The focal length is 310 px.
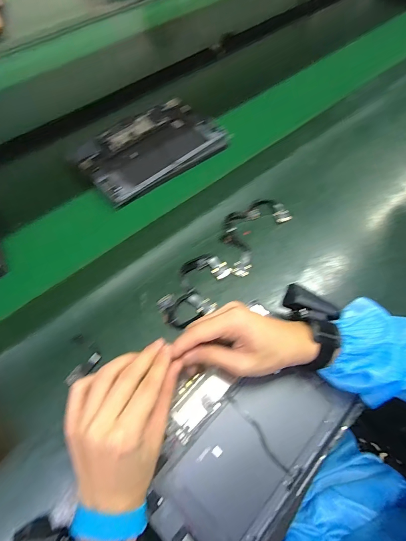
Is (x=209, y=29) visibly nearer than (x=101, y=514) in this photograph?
No

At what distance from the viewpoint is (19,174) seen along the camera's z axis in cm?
56.1

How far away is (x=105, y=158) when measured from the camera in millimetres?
546

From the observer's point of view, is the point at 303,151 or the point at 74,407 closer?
the point at 74,407

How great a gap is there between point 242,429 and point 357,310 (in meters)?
0.195

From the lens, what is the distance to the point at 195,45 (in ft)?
4.040

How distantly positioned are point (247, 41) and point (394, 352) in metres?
1.288

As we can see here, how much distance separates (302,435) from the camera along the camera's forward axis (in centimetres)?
34.5

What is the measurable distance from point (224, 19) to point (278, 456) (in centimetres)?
141.9

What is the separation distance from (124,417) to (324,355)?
0.218m

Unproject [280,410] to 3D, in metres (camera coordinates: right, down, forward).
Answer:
(0.090, 0.163, 0.358)

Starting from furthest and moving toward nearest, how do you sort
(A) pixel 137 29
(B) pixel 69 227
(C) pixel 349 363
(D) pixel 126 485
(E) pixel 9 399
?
(A) pixel 137 29 → (B) pixel 69 227 → (E) pixel 9 399 → (C) pixel 349 363 → (D) pixel 126 485

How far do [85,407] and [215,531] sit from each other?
185 millimetres

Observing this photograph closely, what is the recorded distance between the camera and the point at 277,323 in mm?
327

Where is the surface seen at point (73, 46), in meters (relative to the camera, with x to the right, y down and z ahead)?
(-0.457, -0.795, 1.087)

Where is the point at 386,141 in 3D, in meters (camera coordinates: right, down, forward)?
(0.353, -0.247, 0.589)

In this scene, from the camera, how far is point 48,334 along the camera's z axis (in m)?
0.411

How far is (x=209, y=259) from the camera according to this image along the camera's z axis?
0.464 metres

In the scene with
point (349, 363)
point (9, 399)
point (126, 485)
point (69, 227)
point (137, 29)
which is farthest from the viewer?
point (137, 29)

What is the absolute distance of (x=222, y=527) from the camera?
0.307m

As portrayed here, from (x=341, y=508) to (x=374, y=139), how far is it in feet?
1.986

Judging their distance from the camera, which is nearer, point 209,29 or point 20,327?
point 20,327

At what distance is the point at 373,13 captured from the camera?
1.078 metres
